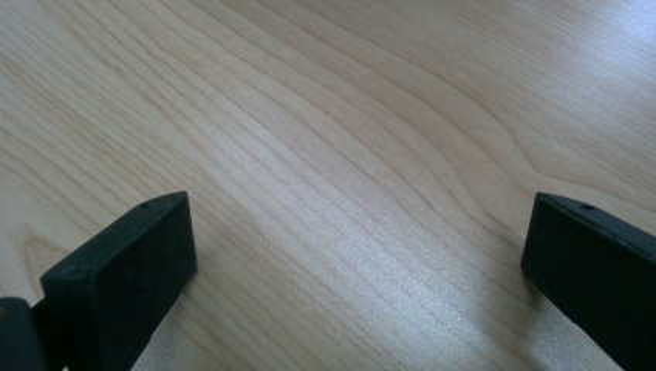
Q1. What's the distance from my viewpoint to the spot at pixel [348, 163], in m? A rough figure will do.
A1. 0.11 meters

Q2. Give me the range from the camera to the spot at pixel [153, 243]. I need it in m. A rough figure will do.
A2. 0.07 meters

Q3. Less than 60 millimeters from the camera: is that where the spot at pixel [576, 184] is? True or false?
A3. False

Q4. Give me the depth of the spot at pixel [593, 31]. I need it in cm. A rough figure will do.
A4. 14 centimeters

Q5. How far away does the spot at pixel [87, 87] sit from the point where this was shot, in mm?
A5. 128 millimeters

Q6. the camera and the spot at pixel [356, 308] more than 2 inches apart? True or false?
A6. True

